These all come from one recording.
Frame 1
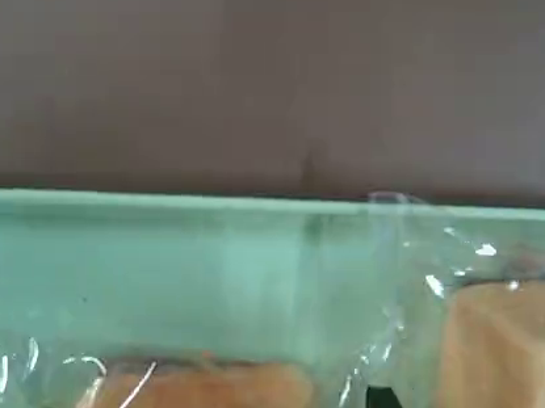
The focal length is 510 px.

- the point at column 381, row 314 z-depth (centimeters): 16.4
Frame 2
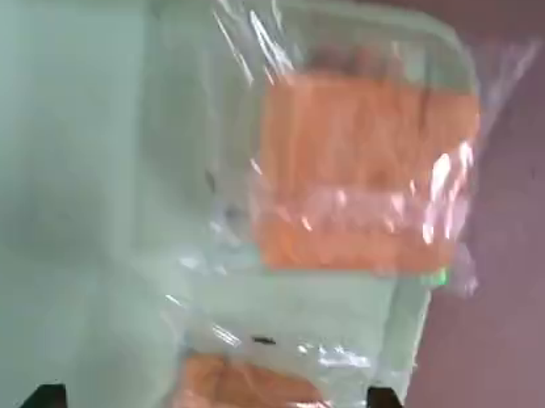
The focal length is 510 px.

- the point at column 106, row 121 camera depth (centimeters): 20.9
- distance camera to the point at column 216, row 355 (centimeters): 24.3
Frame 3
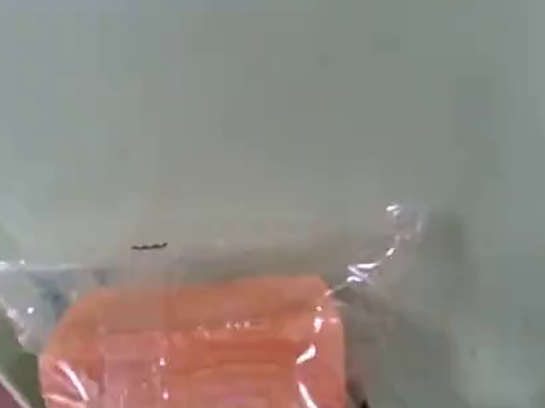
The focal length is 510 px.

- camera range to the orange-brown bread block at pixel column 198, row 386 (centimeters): 10.5
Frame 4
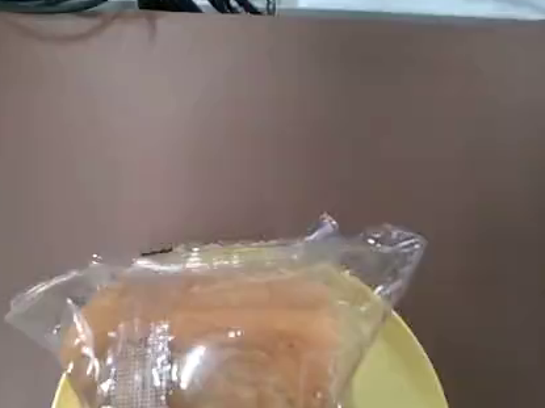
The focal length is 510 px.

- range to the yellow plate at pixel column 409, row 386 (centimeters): 24.6
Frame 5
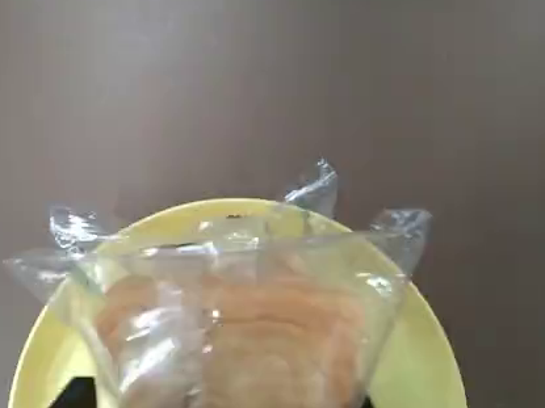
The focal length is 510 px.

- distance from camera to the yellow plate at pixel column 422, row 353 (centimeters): 21.8
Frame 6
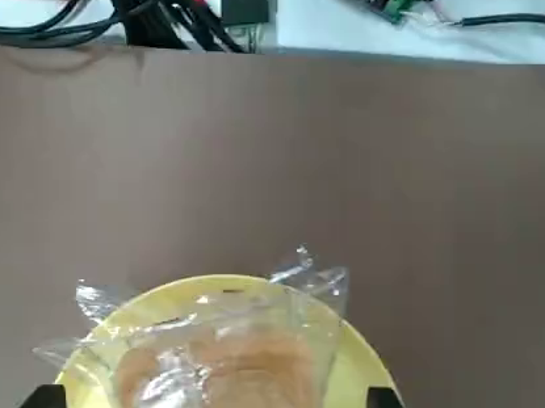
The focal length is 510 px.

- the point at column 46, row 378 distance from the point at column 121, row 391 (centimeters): 8.9
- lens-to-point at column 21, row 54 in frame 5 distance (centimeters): 26.7
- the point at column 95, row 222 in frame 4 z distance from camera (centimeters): 27.6
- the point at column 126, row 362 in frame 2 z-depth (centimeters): 23.5
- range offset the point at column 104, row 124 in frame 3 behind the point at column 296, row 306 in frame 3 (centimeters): 2.8
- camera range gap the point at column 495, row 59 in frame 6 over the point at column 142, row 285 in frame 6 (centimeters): 7.1
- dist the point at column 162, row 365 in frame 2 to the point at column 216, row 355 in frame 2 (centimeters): 2.6
